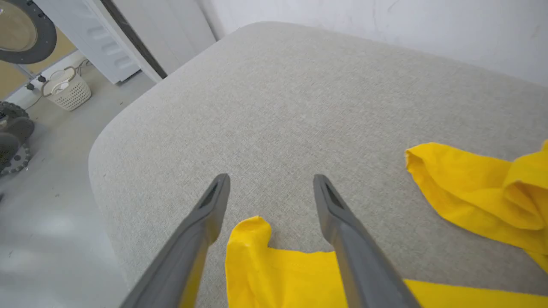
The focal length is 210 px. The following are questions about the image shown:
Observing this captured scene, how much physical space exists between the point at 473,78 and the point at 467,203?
0.590 feet

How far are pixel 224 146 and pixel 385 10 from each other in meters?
0.42

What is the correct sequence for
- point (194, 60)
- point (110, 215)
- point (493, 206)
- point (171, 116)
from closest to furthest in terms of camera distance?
point (493, 206)
point (110, 215)
point (171, 116)
point (194, 60)

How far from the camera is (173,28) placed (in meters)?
0.84

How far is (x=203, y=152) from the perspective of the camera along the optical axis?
26.1 cm

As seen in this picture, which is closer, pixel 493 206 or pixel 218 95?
pixel 493 206

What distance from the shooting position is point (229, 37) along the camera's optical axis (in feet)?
1.62

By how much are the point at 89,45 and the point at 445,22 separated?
1.63 metres

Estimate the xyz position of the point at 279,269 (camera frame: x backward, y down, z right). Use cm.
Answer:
(-15.3, 8.4, 0.6)

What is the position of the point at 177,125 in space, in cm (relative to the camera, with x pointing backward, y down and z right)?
(-31.3, -4.1, -14.0)

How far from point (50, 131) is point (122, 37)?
1.14 meters

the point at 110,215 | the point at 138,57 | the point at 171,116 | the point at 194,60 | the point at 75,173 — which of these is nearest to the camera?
the point at 110,215

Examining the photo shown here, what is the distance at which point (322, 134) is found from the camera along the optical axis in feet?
0.74

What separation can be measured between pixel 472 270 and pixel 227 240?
0.596 ft

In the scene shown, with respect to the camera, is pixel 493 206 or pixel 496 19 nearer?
pixel 493 206

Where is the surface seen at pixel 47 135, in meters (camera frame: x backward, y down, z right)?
(-1.319, -0.116, -1.457)

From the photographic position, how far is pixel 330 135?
221mm

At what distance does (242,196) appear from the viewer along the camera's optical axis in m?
0.21

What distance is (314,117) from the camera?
0.796 feet

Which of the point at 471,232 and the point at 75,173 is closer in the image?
the point at 471,232

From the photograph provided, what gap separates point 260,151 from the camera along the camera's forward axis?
23.4cm

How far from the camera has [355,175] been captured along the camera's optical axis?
0.19 meters

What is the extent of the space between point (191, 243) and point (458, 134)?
238mm
